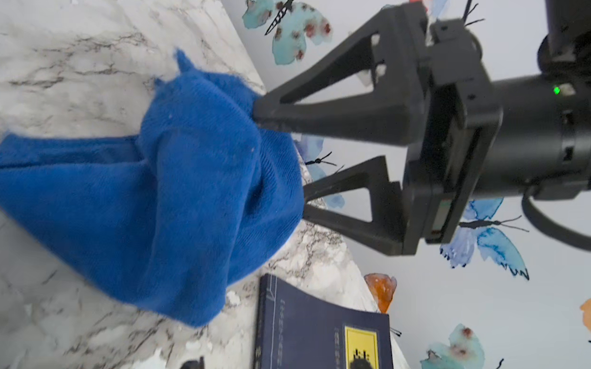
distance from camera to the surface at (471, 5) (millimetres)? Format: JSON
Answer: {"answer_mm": 377}
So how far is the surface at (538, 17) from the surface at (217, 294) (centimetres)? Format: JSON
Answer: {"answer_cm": 41.6}
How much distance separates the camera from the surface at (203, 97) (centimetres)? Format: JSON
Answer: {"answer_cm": 12.8}
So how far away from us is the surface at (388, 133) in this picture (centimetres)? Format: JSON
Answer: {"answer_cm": 11.6}
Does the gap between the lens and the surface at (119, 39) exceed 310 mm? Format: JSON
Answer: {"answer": false}
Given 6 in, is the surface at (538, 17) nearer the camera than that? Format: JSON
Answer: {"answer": false}
